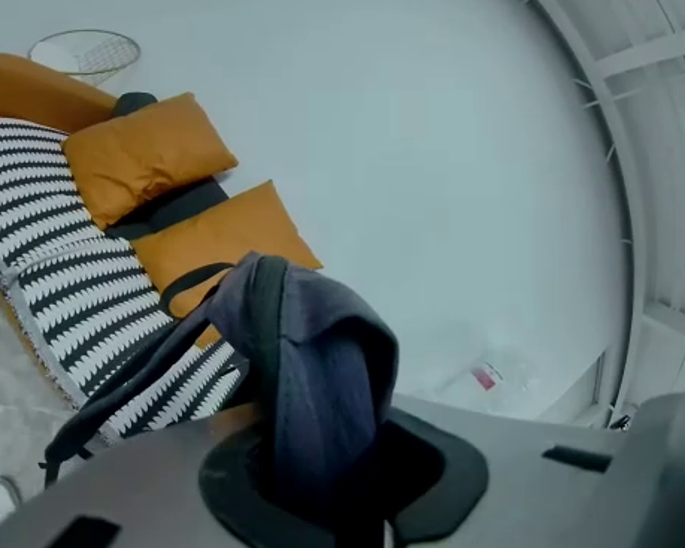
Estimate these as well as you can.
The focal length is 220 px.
**Question:** Distance from camera to pixel 463,188: does it exceed 55 cm? (yes/no)
**Answer:** Yes

**Question:** Distance from camera to pixel 484,385: does it exceed 200 cm? (yes/no)
**Answer:** No

**Question:** Distance from camera to pixel 494,256: does it exceed 40 cm? (yes/no)
**Answer:** Yes

**Question:** Distance from camera to pixel 512,169: does it exceed 200 cm? (yes/no)
**Answer:** No

**Question:** Distance from camera to pixel 499,145: does it exceed 160 cm? (yes/no)
**Answer:** No

**Question:** Distance from camera to pixel 458,111: does it exceed 63 cm? (yes/no)
**Answer:** Yes

**Question:** Kindly provide the distance between pixel 494,256 and pixel 499,145. In centimetres, please. Round it. Reply in plain English.
**Answer:** Roughly 52 cm.

**Question:** What is the depth value of pixel 397,97? In centimetres, please. Round it. Reply in plain English.
**Answer:** Roughly 78 cm from the viewpoint.

